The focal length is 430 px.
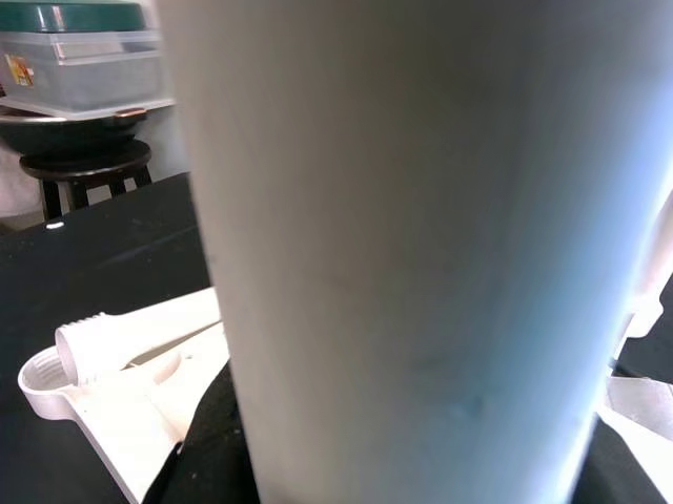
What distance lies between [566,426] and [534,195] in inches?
1.42

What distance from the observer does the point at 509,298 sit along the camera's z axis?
1.97 inches

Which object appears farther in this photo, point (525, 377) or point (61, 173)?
point (61, 173)

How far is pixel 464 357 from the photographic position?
53 millimetres

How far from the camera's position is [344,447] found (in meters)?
0.062

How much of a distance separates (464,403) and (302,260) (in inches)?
1.12

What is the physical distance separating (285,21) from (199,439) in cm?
5.9

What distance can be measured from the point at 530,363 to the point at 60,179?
36.86 inches

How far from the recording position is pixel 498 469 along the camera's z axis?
6.1 centimetres

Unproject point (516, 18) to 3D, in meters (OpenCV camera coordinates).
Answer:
(0.017, -0.023, 0.041)

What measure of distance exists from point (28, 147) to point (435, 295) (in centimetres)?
92.6

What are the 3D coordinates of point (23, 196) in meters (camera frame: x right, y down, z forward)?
(-0.643, -0.115, 0.858)

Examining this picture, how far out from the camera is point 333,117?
46 millimetres

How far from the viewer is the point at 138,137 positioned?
32.73 inches

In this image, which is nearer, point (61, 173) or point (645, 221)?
point (645, 221)

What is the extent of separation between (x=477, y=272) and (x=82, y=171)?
925 millimetres

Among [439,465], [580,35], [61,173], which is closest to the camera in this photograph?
[580,35]

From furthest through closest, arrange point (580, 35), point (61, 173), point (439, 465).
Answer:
point (61, 173)
point (439, 465)
point (580, 35)

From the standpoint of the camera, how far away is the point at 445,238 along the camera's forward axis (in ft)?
0.157

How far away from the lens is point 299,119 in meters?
0.047

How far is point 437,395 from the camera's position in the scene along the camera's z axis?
0.183 ft

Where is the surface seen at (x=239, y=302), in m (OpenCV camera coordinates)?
(-0.014, 0.007, 0.061)

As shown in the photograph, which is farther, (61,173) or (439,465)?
(61,173)
